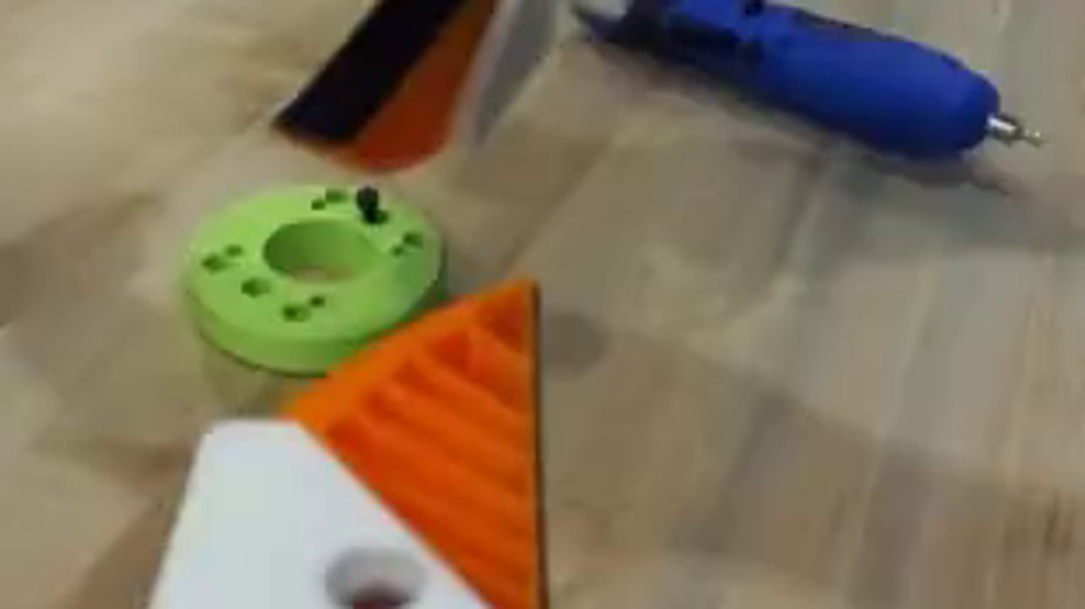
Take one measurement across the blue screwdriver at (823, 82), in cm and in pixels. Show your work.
Physical span: about 4.4 cm
Endpoints: (809, 119), (846, 25)
Apparent span = sqrt((846 - 809)^2 + (119 - 25)^2) = 101 px
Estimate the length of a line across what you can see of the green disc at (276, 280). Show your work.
Physical span: about 8.4 cm
Endpoints: (183, 280), (439, 280)
Apparent span = 439 - 183 = 256 px
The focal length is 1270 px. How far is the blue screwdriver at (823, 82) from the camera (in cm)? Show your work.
Depth = focal length * physical span / apparent span = 1270 * 4.4 / 101 = 55.3 cm
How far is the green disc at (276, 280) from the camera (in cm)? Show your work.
Depth = focal length * physical span / apparent span = 1270 * 8.4 / 256 = 41.7 cm
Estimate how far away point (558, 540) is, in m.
0.369
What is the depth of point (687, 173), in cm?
53.9
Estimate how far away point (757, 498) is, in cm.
39.0
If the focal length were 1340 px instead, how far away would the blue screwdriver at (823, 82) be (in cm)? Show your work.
Depth = focal length * physical span / apparent span = 1340 * 4.4 / 101 = 58.4 cm
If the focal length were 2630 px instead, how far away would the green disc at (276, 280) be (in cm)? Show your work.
Depth = focal length * physical span / apparent span = 2630 * 8.4 / 256 = 86.3 cm
